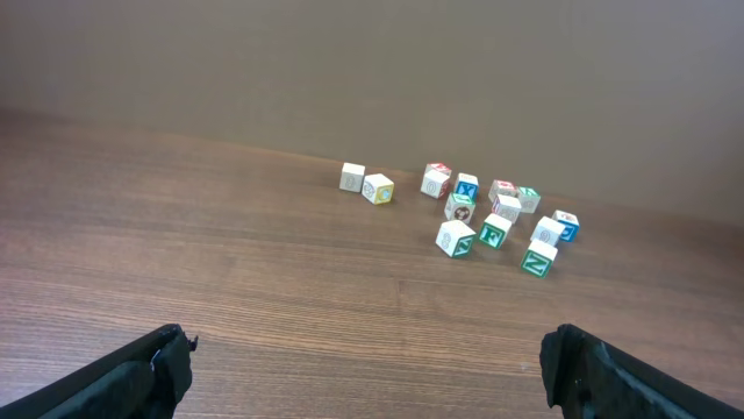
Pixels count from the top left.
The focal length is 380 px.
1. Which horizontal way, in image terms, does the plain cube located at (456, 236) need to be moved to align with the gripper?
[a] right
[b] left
[b] left
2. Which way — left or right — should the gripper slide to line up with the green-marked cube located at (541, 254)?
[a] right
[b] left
[a] right
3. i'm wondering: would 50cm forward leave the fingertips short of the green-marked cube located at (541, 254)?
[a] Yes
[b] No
[b] No
